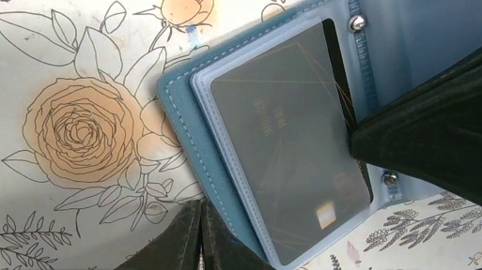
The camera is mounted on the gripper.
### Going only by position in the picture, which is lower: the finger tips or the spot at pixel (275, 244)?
the spot at pixel (275, 244)

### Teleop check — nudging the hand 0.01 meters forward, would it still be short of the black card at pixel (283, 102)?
yes

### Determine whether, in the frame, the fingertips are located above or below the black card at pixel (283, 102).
below

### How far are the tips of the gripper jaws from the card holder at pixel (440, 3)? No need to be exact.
0.12 meters

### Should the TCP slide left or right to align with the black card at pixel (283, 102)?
right

